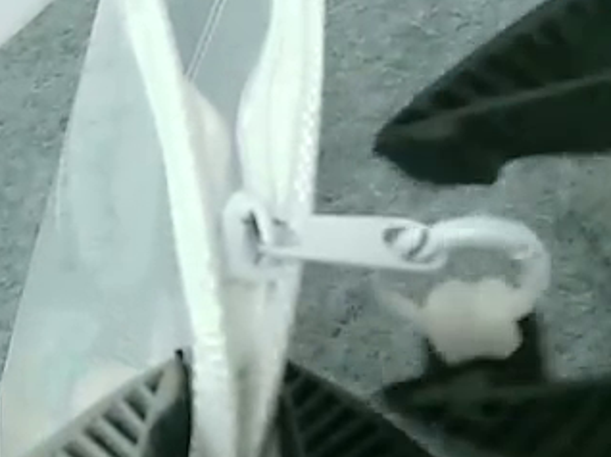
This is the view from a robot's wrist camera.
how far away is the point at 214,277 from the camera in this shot The point at 214,277 sits about 123 mm away.
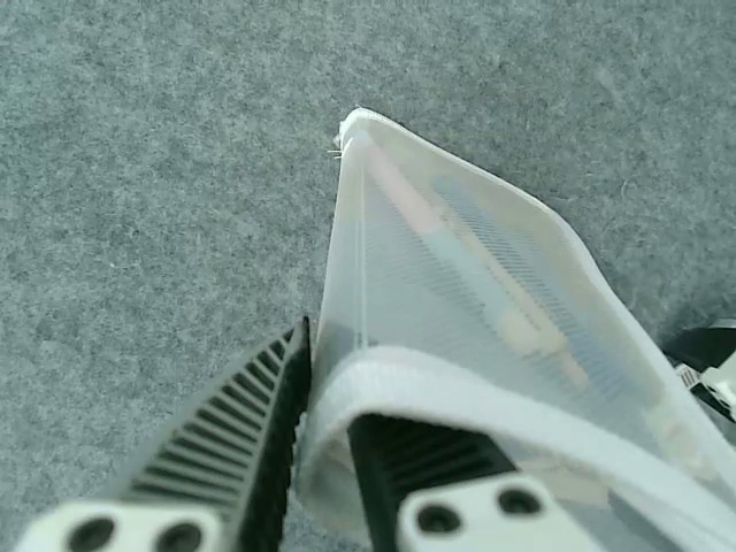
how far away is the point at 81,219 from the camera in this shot The point at 81,219 sits about 247 mm away.
